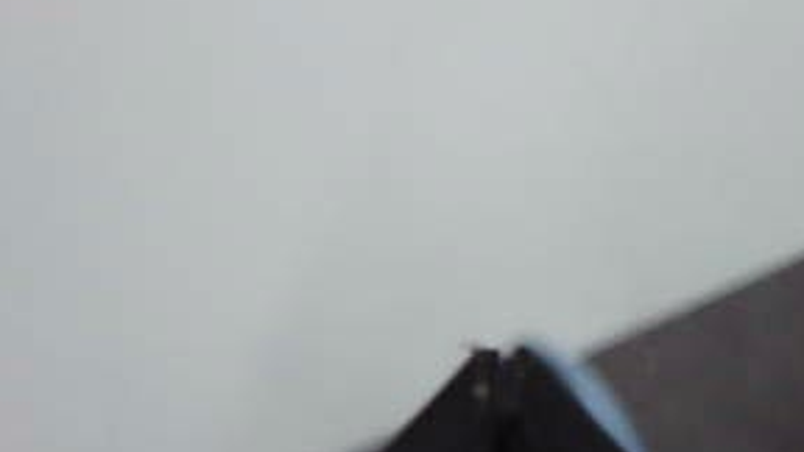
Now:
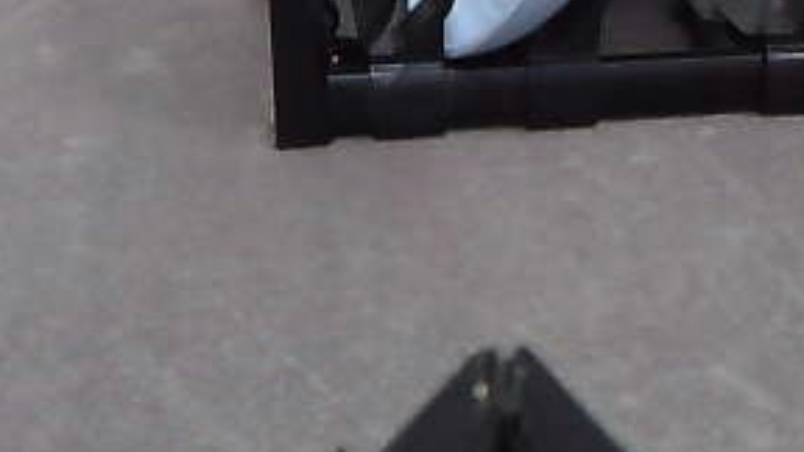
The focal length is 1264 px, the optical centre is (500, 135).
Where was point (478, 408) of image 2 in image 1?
on the gripper
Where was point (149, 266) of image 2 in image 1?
out of view
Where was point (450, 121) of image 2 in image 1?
out of view
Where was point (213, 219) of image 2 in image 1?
out of view
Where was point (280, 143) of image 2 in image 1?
out of view
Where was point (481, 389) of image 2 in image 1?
on the gripper
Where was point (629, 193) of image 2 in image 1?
out of view
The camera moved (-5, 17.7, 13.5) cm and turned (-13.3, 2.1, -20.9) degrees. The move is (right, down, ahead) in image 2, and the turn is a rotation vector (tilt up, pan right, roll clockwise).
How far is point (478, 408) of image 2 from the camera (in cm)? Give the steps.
In image 1: it moves with the camera, so can't triangulate
Depth by eye: about 11.3 cm
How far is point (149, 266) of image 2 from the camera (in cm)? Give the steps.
In image 1: out of view, so can't triangulate
Depth by eye: about 33.3 cm
